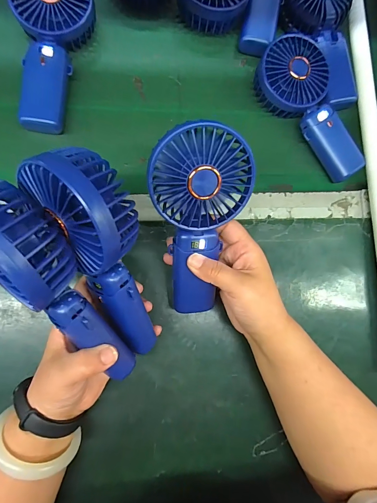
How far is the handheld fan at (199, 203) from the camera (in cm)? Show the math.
Endpoints: (198, 120), (198, 312)
True size ≈ 17.4 cm
Apparent size = 312 − 120 = 192 px
Focal length ≈ 300 px
Distance from the camera = focal length × true size ÷ apparent size = 300 × 17.4 ÷ 192 = 27.2 cm
